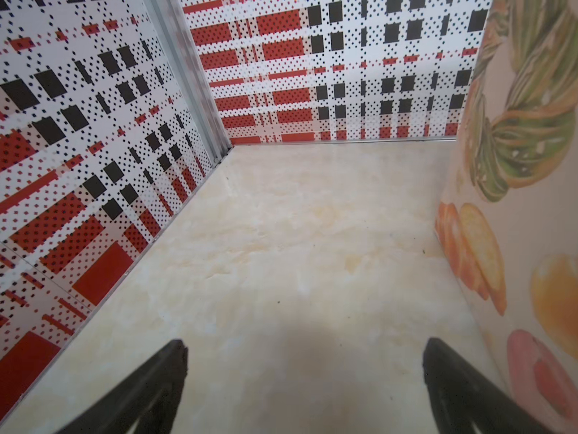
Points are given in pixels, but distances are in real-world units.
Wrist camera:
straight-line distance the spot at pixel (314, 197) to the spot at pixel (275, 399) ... 212 mm
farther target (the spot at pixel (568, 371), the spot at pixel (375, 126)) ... the spot at pixel (375, 126)
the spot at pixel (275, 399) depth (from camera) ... 172 mm
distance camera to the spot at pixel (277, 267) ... 252 mm
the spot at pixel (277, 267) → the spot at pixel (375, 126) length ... 320 mm
